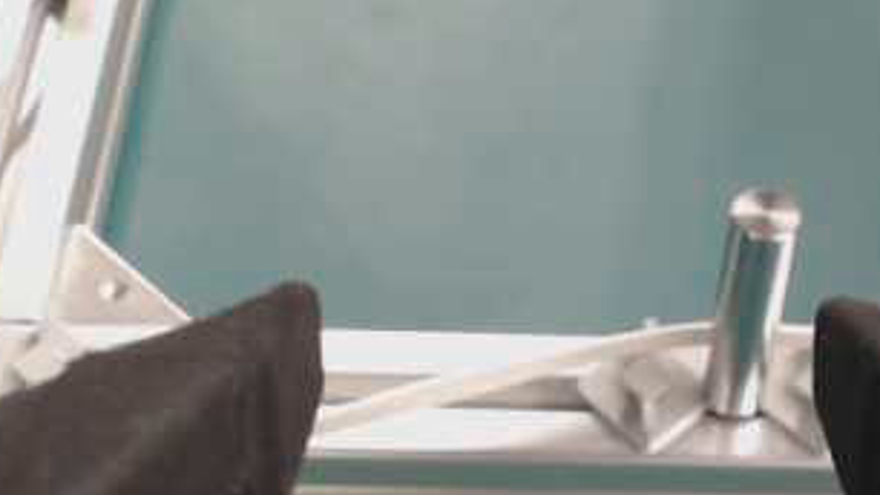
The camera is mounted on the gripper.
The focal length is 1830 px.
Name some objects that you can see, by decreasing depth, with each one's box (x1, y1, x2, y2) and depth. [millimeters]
- white cable: [313, 322, 710, 437], 356 mm
- metal peg: [705, 190, 802, 420], 312 mm

